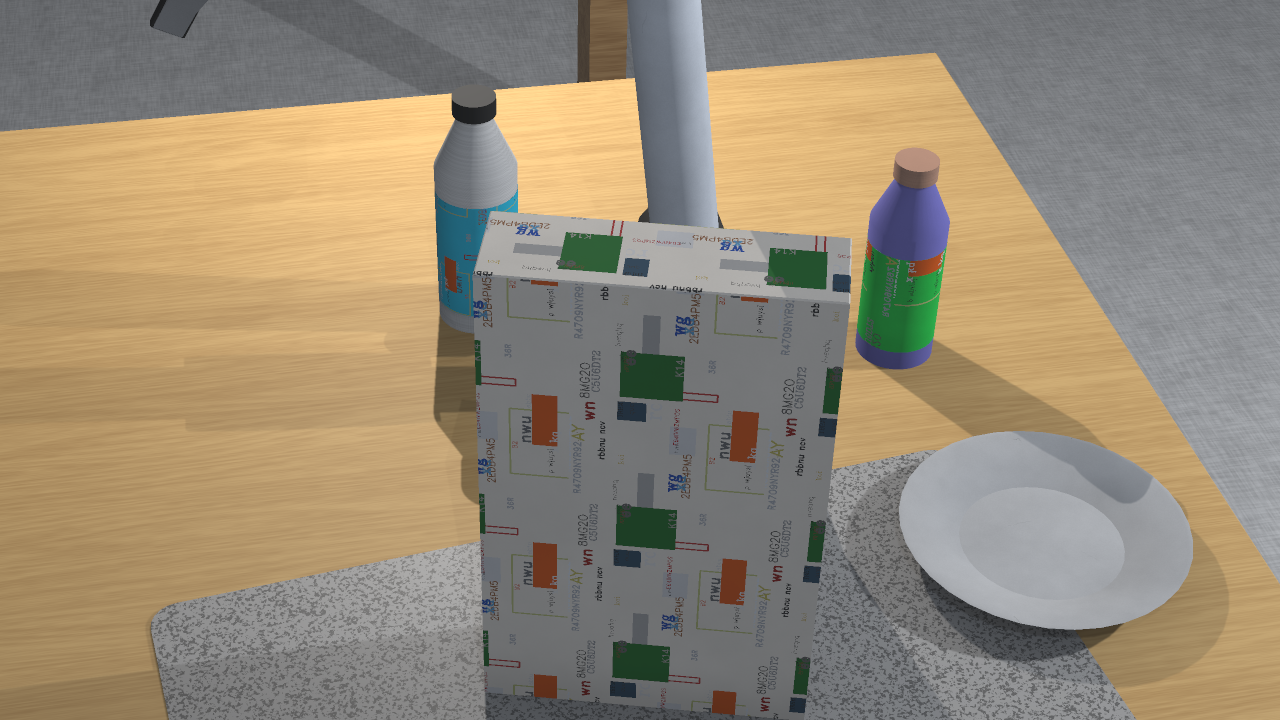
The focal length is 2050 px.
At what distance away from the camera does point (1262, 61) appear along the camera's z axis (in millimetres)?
3178

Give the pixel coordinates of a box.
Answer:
(655, 458)

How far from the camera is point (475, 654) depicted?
3.971ft

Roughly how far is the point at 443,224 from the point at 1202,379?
140.9 centimetres

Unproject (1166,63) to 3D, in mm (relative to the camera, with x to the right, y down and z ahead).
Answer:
(812, -458, 3165)

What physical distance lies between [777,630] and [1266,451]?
1467 mm

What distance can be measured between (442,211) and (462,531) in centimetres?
23.9

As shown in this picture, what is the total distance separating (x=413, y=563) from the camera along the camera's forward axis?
1270 mm

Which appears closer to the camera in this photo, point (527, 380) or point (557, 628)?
point (527, 380)

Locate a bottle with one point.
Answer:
(469, 196)

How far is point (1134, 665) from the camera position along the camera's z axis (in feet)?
4.001

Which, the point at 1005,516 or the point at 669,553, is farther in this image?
the point at 1005,516

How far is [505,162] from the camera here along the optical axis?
4.559 ft

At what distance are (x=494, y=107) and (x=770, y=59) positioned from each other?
1.820 m

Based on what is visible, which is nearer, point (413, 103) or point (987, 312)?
point (987, 312)

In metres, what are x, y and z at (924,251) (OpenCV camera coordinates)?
(0.191, -0.073, 1.378)

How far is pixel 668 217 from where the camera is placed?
1305mm

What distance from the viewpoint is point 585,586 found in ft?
3.694

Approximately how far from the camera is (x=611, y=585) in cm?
112.4
